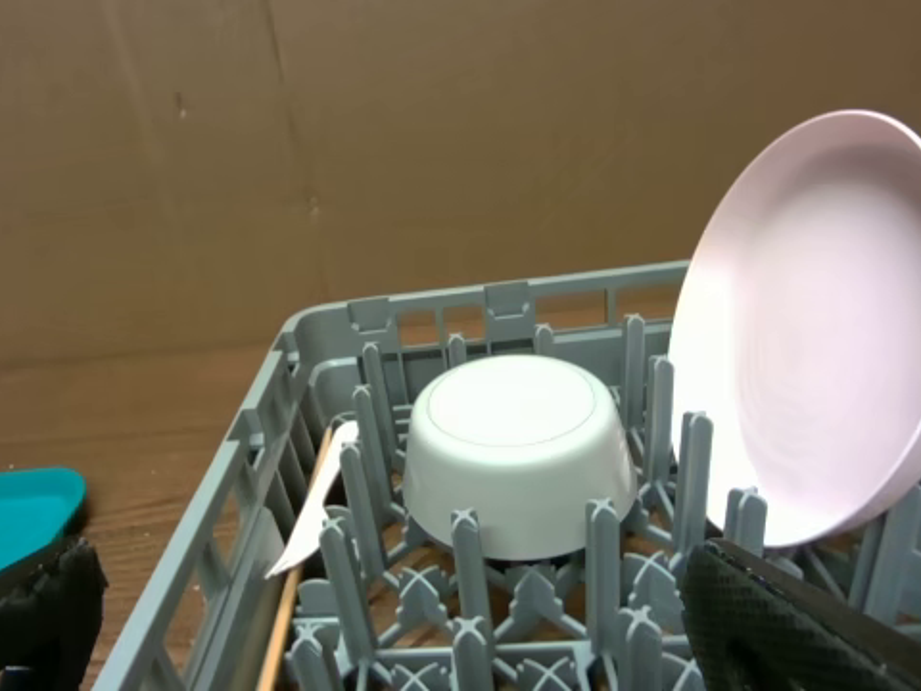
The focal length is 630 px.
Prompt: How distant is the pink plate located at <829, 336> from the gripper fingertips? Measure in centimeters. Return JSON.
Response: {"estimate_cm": 25.1}

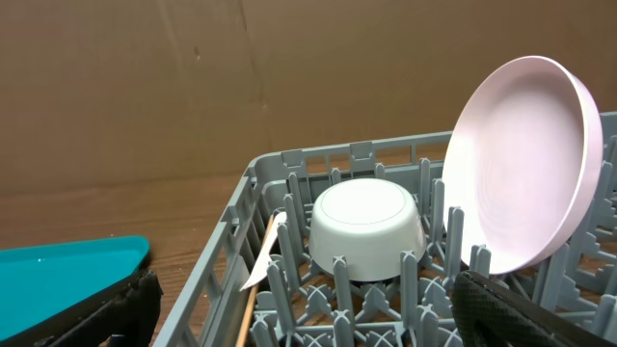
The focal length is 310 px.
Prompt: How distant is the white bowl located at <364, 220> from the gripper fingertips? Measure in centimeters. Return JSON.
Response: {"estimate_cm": 18.7}

